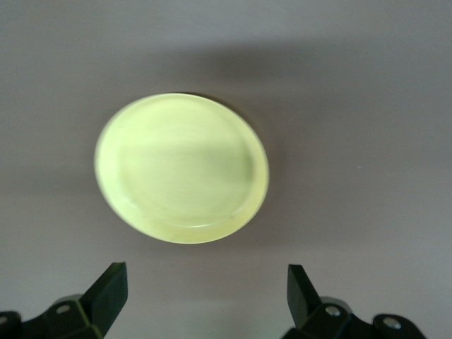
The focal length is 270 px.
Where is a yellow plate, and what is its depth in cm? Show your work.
Position in the image: (181, 164)
Endpoints: (95, 168), (268, 168)
Span in the image = 268 - 95 = 173 px
Real span: about 19.2 cm
Distance = focal length * real span / span in the image = 270 * 19.2 / 173 = 30.0 cm
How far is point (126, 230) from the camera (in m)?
0.36
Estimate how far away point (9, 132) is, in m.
0.30
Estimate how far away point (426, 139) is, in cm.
29.1
